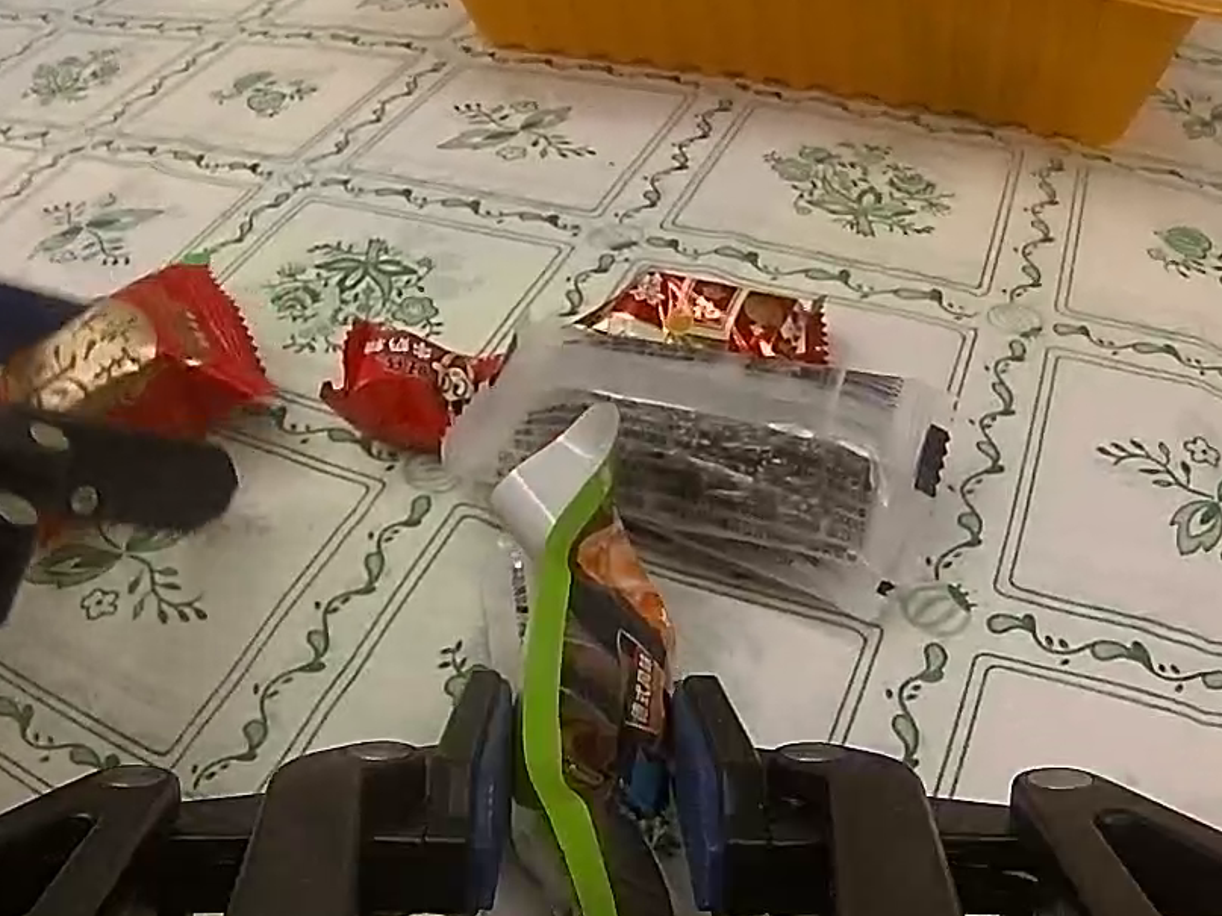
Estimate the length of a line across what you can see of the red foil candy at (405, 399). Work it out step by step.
True span ≈ 2.3 cm
Edge pixels: (393, 445), (422, 336)
Span in the image = √((422 − 393)² + (445 − 336)²) = 113 px
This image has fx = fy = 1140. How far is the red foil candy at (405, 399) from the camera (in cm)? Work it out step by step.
Depth = focal length × true span / span in the image = 1140 × 2.3 / 113 = 23.2 cm
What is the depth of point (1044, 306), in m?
0.248
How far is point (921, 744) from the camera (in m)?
0.171
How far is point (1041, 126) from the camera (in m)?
0.302
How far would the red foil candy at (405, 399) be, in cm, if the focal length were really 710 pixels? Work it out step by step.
Depth = focal length × true span / span in the image = 710 × 2.3 / 113 = 14.5 cm
